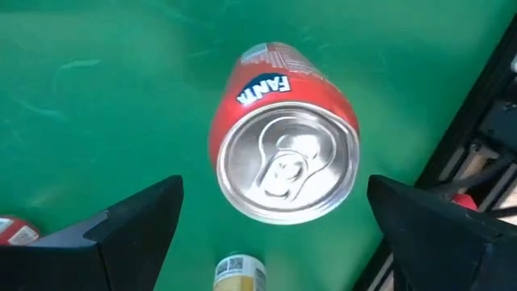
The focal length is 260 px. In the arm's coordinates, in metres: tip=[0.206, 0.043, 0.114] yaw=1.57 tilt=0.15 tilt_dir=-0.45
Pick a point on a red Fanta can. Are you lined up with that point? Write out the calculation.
Red Fanta can: pixel (284, 165)
Going straight down, the gripper lands at: (282, 190)
Gap right in the picture ≈ 0.001 m
Gap up in the picture ≈ 0.012 m
Picture right, in the arm's axes = (cos(yaw), sin(yaw)) = (cos(1.57), sin(1.57)) = (0.001, 1.000)
Picture up, in the arm's axes = (-sin(yaw), cos(yaw)) = (-1.000, 0.001)
Move = gap right × picture right + gap up × picture up = 0.001 × (0.001, 1.000) + 0.012 × (-1.000, 0.001) = (-0.012, 0.001) m
Target = tip + move = (0.206, 0.043) + (-0.012, 0.001) = (0.194, 0.044) m
Distance to move = √((-0.012)² + 0.001²) = 0.012 m
Lined up (within 0.02 m)? 0.012 < 0.02, so yes
